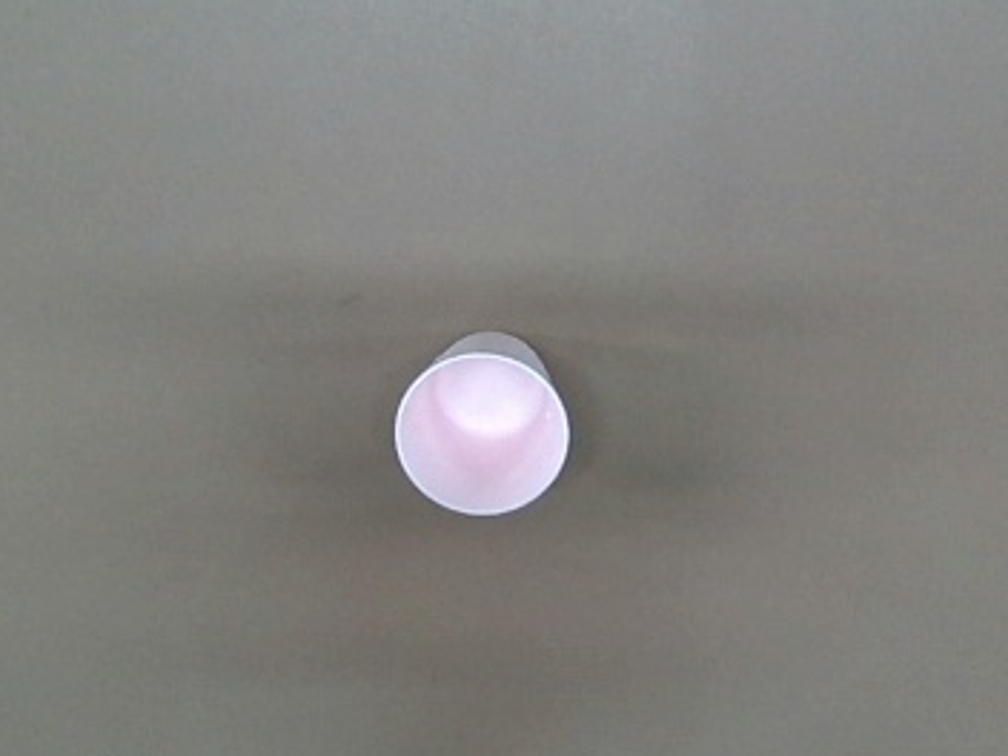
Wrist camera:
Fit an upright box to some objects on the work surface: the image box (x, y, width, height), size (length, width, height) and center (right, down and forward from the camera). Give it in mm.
- pink cup: [395, 332, 175, 183], [73, 71, 65], [-8, 20, 540] mm

